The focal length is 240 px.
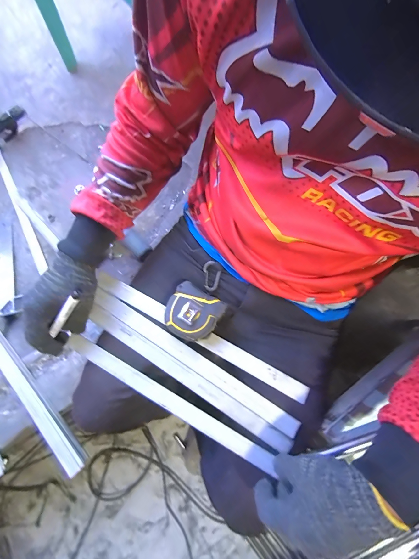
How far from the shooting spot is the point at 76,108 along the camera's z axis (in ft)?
2.69

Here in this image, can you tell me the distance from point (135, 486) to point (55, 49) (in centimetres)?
156.6

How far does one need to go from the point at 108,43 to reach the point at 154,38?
1000mm

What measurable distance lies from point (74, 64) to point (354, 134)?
1.07m

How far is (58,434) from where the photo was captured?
1.558 feet

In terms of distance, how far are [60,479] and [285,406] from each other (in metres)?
0.88

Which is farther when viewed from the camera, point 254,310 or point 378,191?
point 254,310

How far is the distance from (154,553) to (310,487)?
0.85 metres

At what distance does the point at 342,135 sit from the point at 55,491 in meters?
1.18

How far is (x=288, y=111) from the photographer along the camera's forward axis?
0.653ft

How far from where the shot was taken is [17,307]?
650mm

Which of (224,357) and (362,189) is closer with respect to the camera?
(362,189)

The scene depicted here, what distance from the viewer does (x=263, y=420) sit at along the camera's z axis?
344 mm

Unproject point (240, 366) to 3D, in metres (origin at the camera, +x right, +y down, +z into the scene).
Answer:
(0.049, 0.135, 0.373)

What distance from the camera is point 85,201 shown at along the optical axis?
13.00 inches

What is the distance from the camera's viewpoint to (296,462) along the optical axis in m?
0.29

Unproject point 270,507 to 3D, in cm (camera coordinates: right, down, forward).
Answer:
(7.2, 27.2, 28.6)

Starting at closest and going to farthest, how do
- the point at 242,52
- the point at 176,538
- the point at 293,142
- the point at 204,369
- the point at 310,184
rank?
1. the point at 242,52
2. the point at 293,142
3. the point at 310,184
4. the point at 204,369
5. the point at 176,538

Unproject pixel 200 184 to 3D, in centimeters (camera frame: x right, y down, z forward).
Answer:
(-1.4, -14.4, 36.3)

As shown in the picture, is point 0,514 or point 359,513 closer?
point 359,513

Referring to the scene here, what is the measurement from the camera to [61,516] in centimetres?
77.5

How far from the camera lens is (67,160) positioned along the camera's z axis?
76.6 centimetres

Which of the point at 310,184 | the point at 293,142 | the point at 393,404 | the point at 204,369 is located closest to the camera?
the point at 293,142
